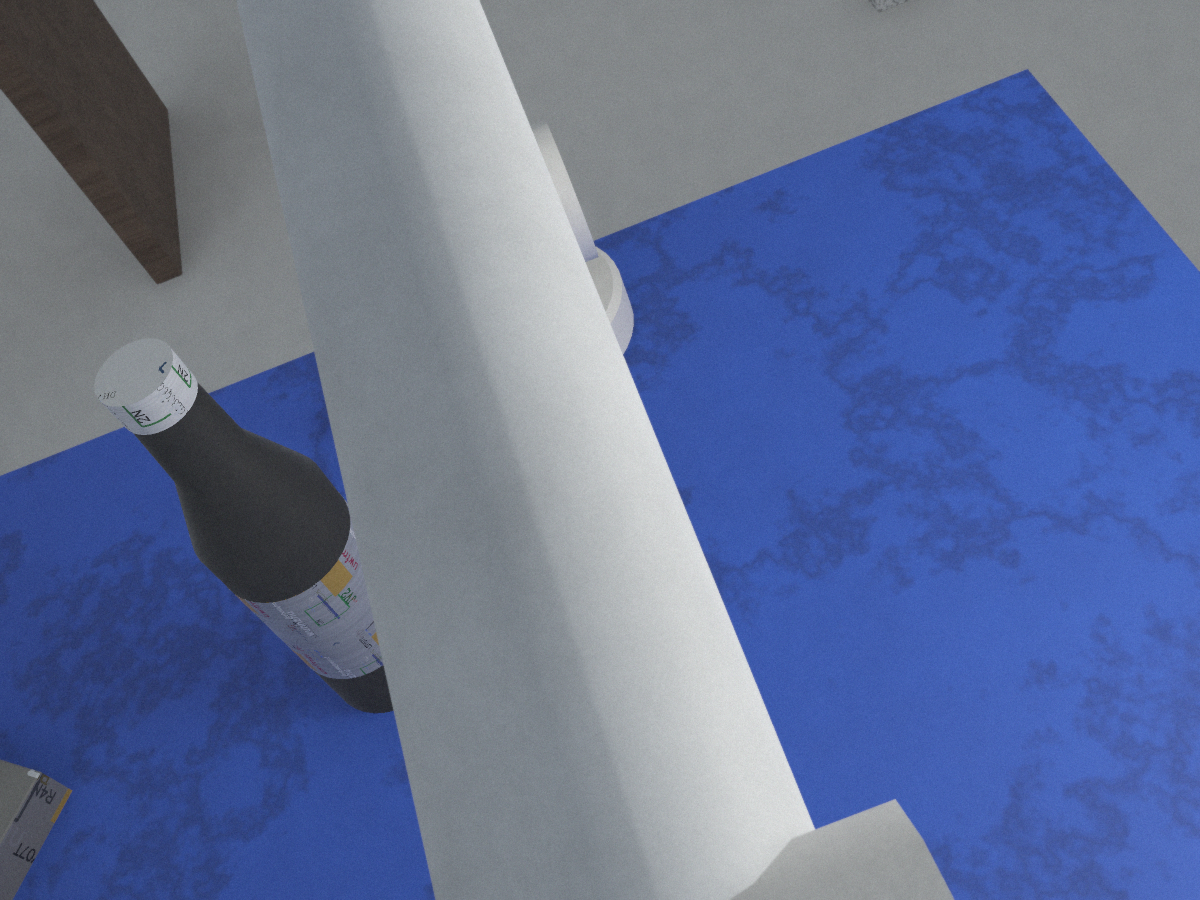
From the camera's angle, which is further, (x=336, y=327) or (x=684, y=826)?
(x=336, y=327)

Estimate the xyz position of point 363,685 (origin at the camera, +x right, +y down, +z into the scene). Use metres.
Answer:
(-0.109, 0.109, 0.574)

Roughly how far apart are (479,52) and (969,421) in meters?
0.41

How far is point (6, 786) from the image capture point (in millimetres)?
597

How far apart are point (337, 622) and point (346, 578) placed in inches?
0.91

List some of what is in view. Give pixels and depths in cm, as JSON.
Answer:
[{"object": "bottle", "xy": [256, 518], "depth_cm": 47.8}]

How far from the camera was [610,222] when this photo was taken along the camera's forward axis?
1.72 m

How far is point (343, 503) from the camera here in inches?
20.54

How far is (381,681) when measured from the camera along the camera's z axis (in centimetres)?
57.5

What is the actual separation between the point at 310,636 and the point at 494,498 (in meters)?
0.37

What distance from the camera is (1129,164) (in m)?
1.54

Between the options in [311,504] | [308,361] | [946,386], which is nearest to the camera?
[311,504]

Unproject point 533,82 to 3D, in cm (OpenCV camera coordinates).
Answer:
(-10.4, -57.3, 194.2)

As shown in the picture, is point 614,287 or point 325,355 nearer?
point 325,355

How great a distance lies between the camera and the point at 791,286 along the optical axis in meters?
0.69

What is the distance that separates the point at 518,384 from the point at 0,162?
7.579ft

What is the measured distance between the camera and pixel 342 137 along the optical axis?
239 mm

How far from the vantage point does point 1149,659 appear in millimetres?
521
